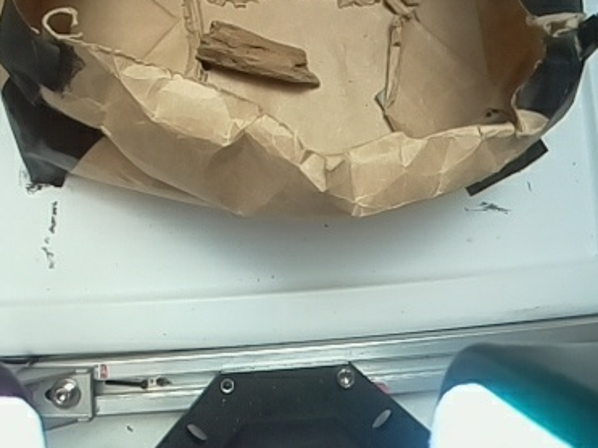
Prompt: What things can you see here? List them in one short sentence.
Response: I can see an open brown paper bag with black tape, a piece of wood inside it, a white surface, a metal rail and parts of the gripper.

Prompt: Please report how much more distance separates the camera from the wood chip at (x=257, y=58) than from the paper bag at (x=216, y=142).
Response: 103 mm

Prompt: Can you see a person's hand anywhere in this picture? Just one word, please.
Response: No

Prompt: Kindly provide the distance between the wood chip at (x=257, y=58) and the paper bag at (x=216, y=142).
Response: 120 mm

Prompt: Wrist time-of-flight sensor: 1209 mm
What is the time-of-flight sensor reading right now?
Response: It reads 1209 mm.

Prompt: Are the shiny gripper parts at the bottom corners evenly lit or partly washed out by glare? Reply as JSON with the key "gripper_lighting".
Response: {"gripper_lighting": "partly washed out by glare"}

Prompt: How far into the scene is the point at (x=149, y=306), counting from the camera?
Response: 280 mm

